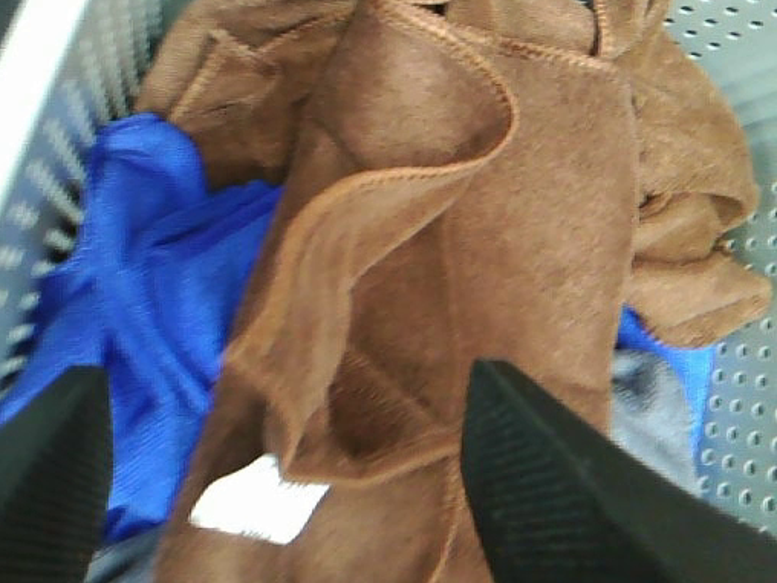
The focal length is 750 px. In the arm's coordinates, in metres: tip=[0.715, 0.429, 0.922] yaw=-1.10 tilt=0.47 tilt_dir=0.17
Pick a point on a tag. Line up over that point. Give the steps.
Tag: at (257, 507)
Spot straight below the gripper: (257, 391)
Offset right in the picture ≈ 0.008 m
Offset up in the picture ≈ -0.035 m
Picture right, in the arm's axes = (cos(yaw), sin(yaw)) = (cos(-1.10), sin(-1.10)) = (0.454, -0.891)
Picture up, in the arm's axes = (-sin(yaw), cos(yaw)) = (0.891, 0.454)
Move = offset right * picture right + offset up * picture up = 0.008 * (0.454, -0.891) + (-0.035) * (0.891, 0.454) = (-0.028, -0.023) m
New position = tip + move = (0.715, 0.429) + (-0.028, -0.023) = (0.687, 0.406) m
Distance to move = sqrt((-0.028)^2 + (-0.023)^2) = 0.036 m
Lined up already (within 0.02 m)? 0.036 >= 0.02, so no
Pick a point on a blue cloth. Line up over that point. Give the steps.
Blue cloth: at (150, 299)
Spot straight below the gripper: (257, 391)
Offset right in the picture ≈ -0.022 m
Offset up in the picture ≈ 0.017 m
Picture right, in the arm's axes = (cos(yaw), sin(yaw)) = (cos(-1.10), sin(-1.10)) = (0.454, -0.891)
Picture up, in the arm's axes = (-sin(yaw), cos(yaw)) = (0.891, 0.454)
Move = offset right * picture right + offset up * picture up = -0.022 * (0.454, -0.891) + 0.017 * (0.891, 0.454) = (0.005, 0.027) m
New position = tip + move = (0.715, 0.429) + (0.005, 0.027) = (0.720, 0.456) m
Distance to move = sqrt(0.005^2 + 0.027^2) = 0.027 m
Lined up already (within 0.02 m)? 0.027 >= 0.02, so no
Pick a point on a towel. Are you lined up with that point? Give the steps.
Towel: at (441, 236)
Spot straight below the gripper: (257, 391)
Offset right in the picture ≈ 0.075 m
Offset up in the picture ≈ 0.038 m
Picture right, in the arm's axes = (cos(yaw), sin(yaw)) = (cos(-1.10), sin(-1.10)) = (0.454, -0.891)
Picture up, in the arm's axes = (-sin(yaw), cos(yaw)) = (0.891, 0.454)
Move = offset right * picture right + offset up * picture up = 0.075 * (0.454, -0.891) + 0.038 * (0.891, 0.454) = (0.068, -0.050) m
New position = tip + move = (0.715, 0.429) + (0.068, -0.050) = (0.783, 0.379) m
Distance to move = sqrt(0.068^2 + (-0.050)^2) = 0.084 m
Lined up (within 0.02 m)? 0.084 >= 0.02, so no
